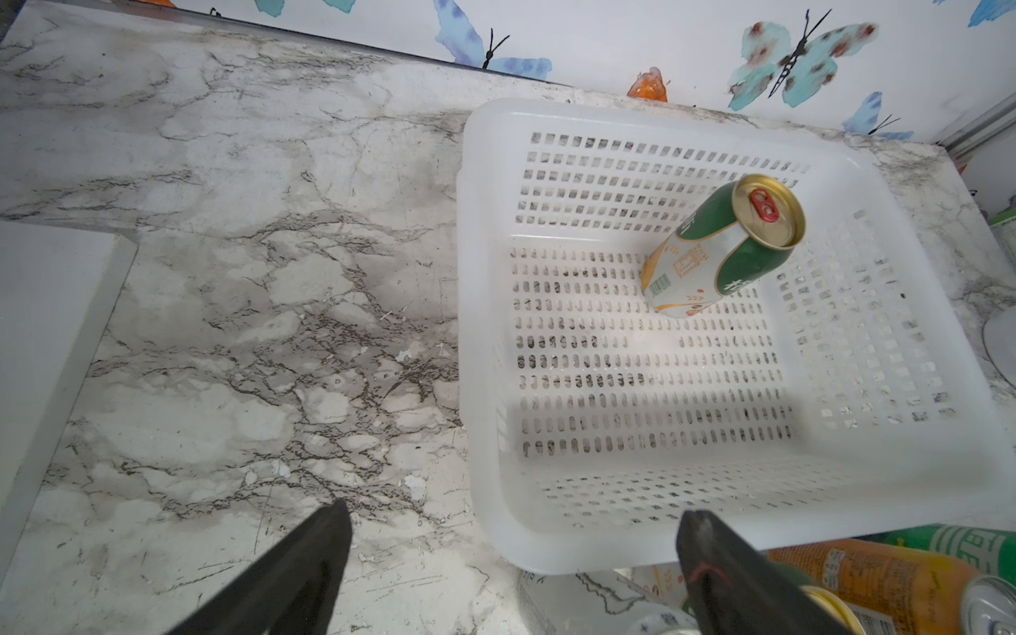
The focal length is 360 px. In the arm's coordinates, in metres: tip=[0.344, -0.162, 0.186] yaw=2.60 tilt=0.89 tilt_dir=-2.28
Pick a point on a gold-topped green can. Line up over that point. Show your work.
Gold-topped green can: at (738, 236)
Spot straight below the gripper: (481, 510)
Error right in the image: about 0.157 m
Error up in the image: about 0.146 m
Image right, in the arm's axes = (cos(yaw), sin(yaw)) = (cos(2.60), sin(2.60)) = (-0.857, 0.516)
Image up, in the arm's axes = (-sin(yaw), cos(yaw)) = (-0.516, -0.857)
Move = error right * image right + error up * image up = 0.157 * (-0.857, 0.516) + 0.146 * (-0.516, -0.857) = (-0.210, -0.044) m
New position = tip + move = (0.344, -0.162) + (-0.210, -0.044) = (0.134, -0.206) m
Distance to move = sqrt((-0.210)^2 + (-0.044)^2) = 0.215 m
Lined up before the move (within 0.02 m)? 0.215 >= 0.02, so no
